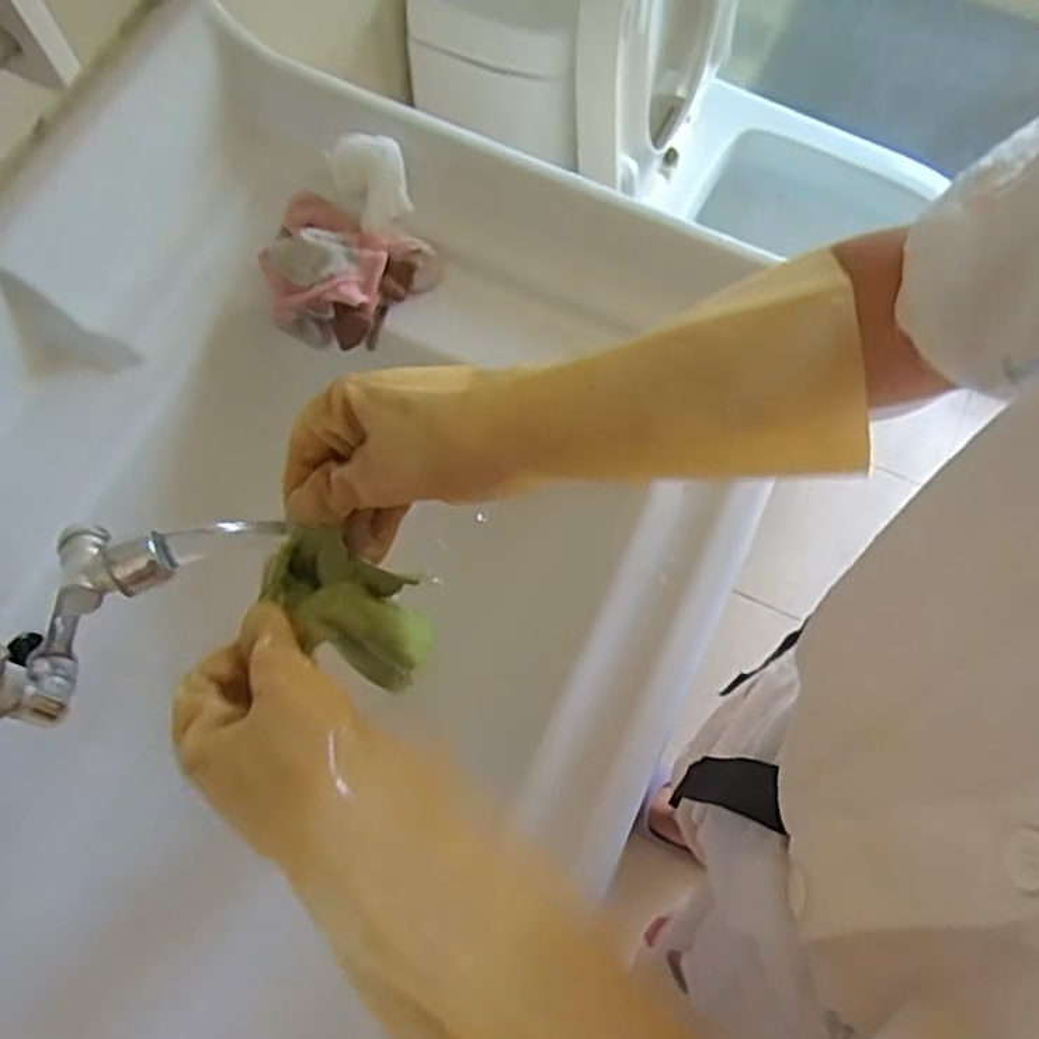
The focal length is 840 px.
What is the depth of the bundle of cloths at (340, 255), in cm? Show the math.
Opposite edges: (350, 134), (350, 351)
Physical size ≈ 13.9 cm
Size in pixels = 351 − 134 = 217 px
Depth = focal length × physical size / size in pixels = 840 × 13.9 / 217 = 53.8 cm
